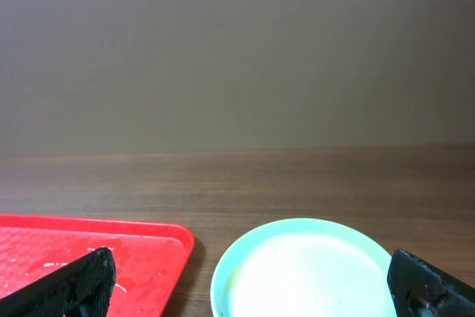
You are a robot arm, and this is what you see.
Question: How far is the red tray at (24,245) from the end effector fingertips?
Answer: 44.5 cm

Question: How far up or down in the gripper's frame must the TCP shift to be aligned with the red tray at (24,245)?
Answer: 20.4 cm down

